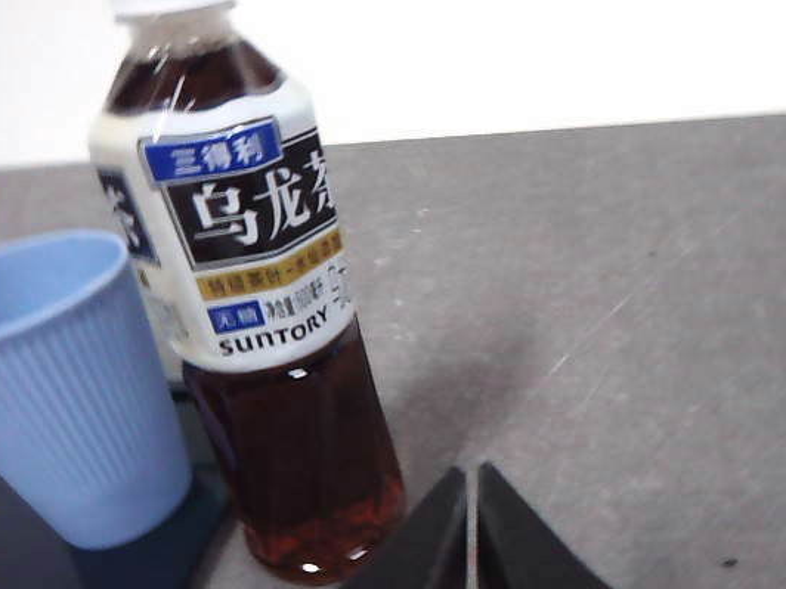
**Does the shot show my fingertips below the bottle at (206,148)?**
Yes.

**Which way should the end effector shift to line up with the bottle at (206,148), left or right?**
Pretty sure it's left.

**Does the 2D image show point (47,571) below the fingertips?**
Yes.

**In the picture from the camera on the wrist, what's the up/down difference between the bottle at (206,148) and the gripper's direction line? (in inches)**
2.1 inches up in the wrist view.

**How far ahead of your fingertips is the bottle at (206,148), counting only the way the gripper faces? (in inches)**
About 2.5 inches.

